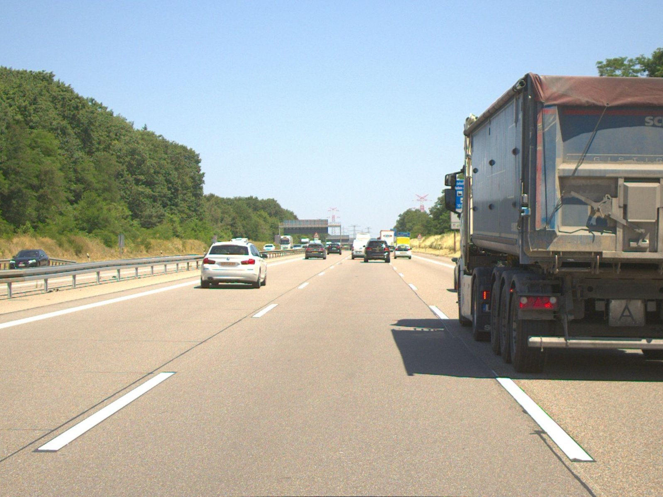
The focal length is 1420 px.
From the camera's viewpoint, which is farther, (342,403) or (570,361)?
(570,361)

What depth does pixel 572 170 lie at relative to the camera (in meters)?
14.1

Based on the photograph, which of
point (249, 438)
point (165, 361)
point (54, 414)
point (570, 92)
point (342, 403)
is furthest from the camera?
point (165, 361)

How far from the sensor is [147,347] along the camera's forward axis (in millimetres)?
19609

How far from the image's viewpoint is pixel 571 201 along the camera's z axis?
14.1m

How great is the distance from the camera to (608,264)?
46.7ft

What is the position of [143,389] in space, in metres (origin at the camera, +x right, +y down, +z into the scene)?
(-1.86, 1.39, 14.07)

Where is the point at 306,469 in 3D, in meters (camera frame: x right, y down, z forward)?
(-0.16, 1.44, 9.33)

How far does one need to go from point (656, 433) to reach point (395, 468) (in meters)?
2.90

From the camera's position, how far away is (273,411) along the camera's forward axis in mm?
12502

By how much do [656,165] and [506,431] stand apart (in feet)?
13.1

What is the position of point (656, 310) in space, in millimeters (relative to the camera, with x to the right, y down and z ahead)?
(3410, 652, 14876)

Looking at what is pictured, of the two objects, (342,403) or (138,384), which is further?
(138,384)

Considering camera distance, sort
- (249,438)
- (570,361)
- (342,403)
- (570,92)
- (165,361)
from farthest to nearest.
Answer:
(165,361), (570,361), (570,92), (342,403), (249,438)

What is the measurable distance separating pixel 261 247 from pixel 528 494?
112 feet

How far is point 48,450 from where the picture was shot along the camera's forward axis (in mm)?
10104

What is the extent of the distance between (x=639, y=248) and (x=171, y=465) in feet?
21.0

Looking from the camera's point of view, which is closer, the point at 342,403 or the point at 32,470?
the point at 32,470

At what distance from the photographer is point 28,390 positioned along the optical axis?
1389 cm

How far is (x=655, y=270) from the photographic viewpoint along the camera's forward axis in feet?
51.6

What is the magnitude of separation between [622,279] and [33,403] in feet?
20.4

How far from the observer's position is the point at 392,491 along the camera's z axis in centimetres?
858

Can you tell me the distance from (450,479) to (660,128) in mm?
6265
